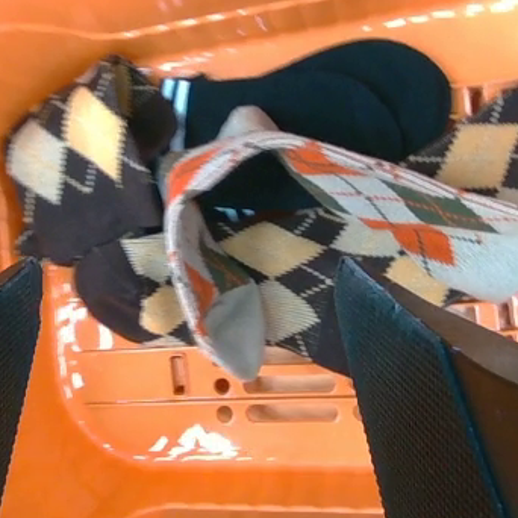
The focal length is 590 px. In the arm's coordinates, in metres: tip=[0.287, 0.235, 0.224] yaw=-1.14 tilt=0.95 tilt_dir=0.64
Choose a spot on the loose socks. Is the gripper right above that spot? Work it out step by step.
Loose socks: at (321, 214)
Where the gripper would land: (284, 250)
Error right in the image ≈ 0.020 m
Error up in the image ≈ 0.019 m
Image right, in the arm's axes = (cos(yaw), sin(yaw)) = (cos(-1.14), sin(-1.14)) = (0.418, -0.909)
Image up, in the arm's axes = (-sin(yaw), cos(yaw)) = (0.909, 0.418)
Move = error right · image right + error up · image up = 0.020 · (0.418, -0.909) + 0.019 · (0.909, 0.418) = (0.026, -0.010) m
Goal = tip + move = (0.287, 0.235) + (0.026, -0.010) = (0.313, 0.225) m
Length of the move = √(0.026² + (-0.010)²) = 0.028 m
Lined up (within 0.02 m)? 0.028 ≥ 0.02, so no
